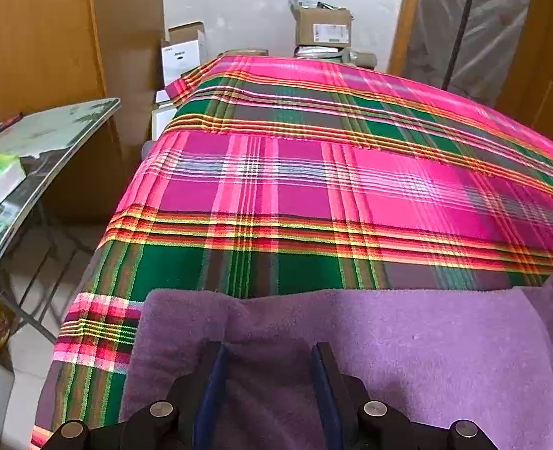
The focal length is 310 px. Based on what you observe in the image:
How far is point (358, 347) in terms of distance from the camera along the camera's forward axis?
11.8cm

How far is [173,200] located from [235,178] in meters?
0.045

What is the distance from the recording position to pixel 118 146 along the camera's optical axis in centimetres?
81.2

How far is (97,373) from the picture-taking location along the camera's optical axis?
0.109 m

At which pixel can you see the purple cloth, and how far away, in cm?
(445, 377), 10.9 cm

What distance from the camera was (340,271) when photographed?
0.538ft

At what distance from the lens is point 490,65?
3.954 ft

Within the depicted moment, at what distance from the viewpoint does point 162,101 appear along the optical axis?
40.84 inches

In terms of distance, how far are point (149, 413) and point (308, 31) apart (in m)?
1.158

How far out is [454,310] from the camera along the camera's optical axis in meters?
0.131

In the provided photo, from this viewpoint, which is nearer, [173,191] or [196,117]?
[173,191]

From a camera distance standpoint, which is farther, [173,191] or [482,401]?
[173,191]

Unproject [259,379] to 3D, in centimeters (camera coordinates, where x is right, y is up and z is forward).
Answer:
(-0.6, -5.9, 10.9)

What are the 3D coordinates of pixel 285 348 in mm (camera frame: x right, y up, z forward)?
(4, -48, 116)

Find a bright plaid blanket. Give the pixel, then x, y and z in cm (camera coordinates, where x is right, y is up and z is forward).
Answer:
(321, 208), at (2.9, 1.1, 19.7)

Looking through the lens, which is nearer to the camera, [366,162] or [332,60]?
[366,162]

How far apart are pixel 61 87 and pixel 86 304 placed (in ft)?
2.676

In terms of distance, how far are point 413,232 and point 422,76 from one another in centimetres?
153.3

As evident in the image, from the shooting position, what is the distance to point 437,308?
132 millimetres
